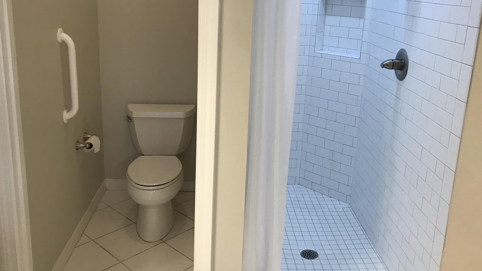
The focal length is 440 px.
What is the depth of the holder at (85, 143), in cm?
279.1
